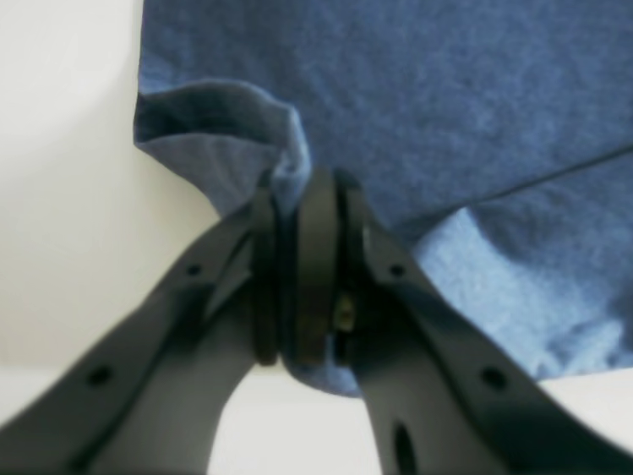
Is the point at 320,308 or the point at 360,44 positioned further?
the point at 360,44

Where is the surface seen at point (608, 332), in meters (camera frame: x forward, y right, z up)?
(0.213, 0.133, -0.043)

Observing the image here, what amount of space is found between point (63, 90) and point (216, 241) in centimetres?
17.9

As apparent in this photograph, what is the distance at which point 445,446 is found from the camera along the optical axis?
2.57 inches

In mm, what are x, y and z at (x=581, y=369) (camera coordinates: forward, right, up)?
(211, 119, -59)

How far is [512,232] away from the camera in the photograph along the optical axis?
0.208 meters

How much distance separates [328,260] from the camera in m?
0.095

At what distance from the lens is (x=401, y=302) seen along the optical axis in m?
0.079

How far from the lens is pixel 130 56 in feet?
0.723

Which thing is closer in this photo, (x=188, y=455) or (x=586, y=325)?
(x=188, y=455)

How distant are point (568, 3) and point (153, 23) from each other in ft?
0.640

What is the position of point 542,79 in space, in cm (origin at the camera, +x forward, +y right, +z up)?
(21.5, 10.5, 7.4)

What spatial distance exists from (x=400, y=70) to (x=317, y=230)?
0.485 feet

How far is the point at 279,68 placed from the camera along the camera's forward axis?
0.711ft

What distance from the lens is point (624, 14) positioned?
0.696 feet

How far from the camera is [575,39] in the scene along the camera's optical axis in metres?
0.213

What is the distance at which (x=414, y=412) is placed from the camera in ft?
0.249

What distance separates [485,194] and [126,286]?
7.04 inches

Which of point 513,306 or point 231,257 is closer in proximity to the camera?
point 231,257

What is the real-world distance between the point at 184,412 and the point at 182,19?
19.7cm

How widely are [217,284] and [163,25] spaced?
7.05 inches
